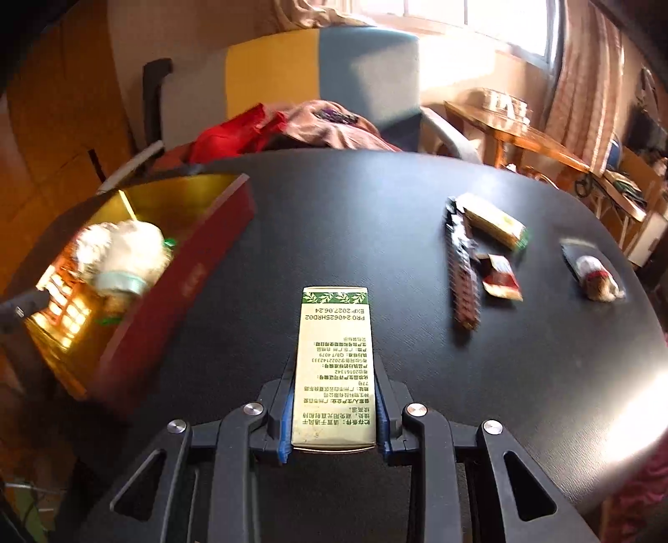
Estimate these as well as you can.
> Would someone who claims the brown brick strip lies right of the image centre be mistaken?
No
> If the two vertical halves of the frame changed places, would the brown brick strip be found to the right of the centre line?
No
> Sweeping sideways from the photo's centre, which direction gets you to the edge without ever passing the small red packet at <501, 280>, left or right?
Left
> Suppose you stand behind the camera facing the same way. Which shoulder, left or right, is the small red packet at <501, 280> closer to?
Right
